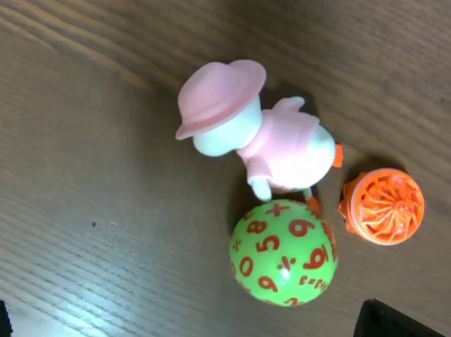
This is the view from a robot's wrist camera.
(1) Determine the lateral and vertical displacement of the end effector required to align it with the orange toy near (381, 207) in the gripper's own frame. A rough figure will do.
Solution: 0.14 metres right, 0.05 metres down
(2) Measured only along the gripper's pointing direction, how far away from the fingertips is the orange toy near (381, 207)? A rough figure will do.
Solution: about 0.14 metres
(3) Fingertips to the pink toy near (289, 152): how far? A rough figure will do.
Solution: about 0.16 metres
